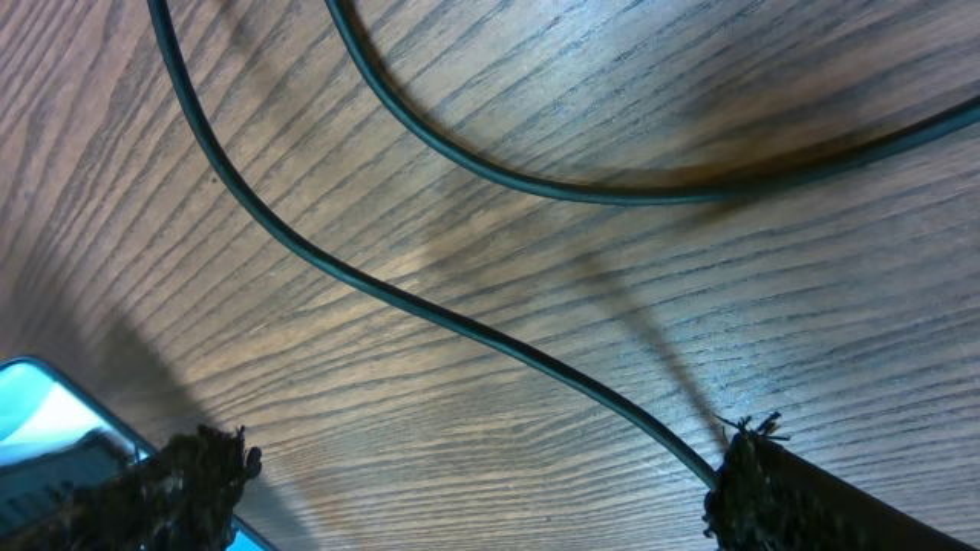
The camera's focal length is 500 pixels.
Q: Compute the distance between the fingertips and the phone. (in cm)
A: 21.8
